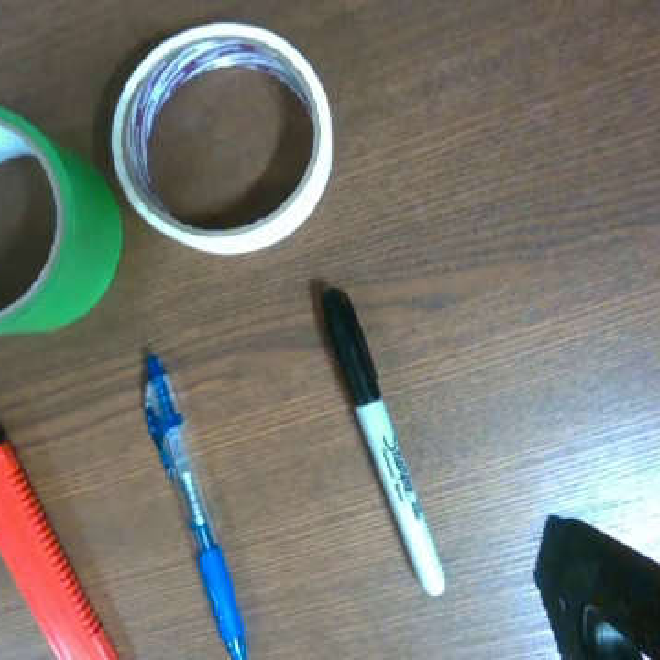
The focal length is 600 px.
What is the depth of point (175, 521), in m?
0.271
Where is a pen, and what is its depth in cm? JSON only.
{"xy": [345, 330], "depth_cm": 25.0}
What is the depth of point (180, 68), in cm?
25.5
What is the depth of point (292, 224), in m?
0.252
